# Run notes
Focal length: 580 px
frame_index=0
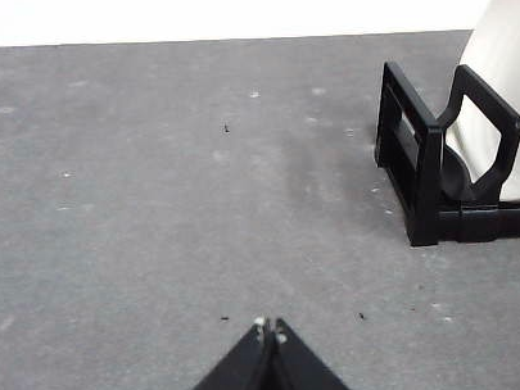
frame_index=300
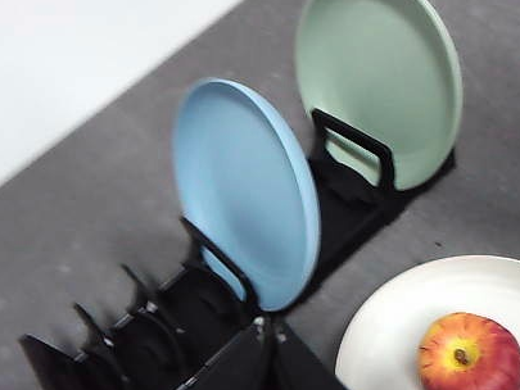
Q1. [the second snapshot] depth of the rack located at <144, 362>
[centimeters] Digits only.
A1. 51.7

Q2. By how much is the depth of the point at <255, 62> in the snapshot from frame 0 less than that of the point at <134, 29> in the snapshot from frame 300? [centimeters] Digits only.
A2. 14.1

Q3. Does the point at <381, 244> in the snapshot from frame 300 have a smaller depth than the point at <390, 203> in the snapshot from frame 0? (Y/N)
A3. N.

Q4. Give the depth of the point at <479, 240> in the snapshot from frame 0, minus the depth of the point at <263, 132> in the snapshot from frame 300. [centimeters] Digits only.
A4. -11.2

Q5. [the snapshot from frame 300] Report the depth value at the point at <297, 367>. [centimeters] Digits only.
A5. 10.4

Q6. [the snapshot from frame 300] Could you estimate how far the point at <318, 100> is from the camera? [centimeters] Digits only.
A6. 58.6

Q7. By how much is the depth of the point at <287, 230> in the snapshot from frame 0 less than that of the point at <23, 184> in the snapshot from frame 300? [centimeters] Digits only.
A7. 42.4

